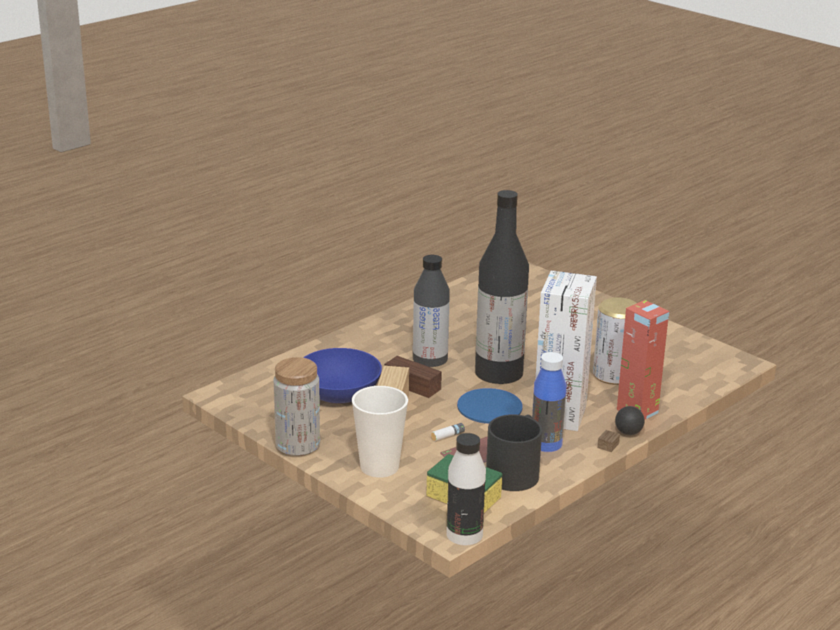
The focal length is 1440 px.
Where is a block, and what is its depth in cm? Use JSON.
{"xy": [608, 441], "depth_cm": 204.5}
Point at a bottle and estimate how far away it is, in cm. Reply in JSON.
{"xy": [466, 492], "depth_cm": 181.0}
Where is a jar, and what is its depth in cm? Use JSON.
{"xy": [297, 406], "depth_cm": 198.3}
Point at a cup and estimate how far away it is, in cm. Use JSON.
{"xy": [379, 428], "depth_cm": 193.7}
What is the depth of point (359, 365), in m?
2.22
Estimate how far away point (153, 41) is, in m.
6.39
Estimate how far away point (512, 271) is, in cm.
213.5
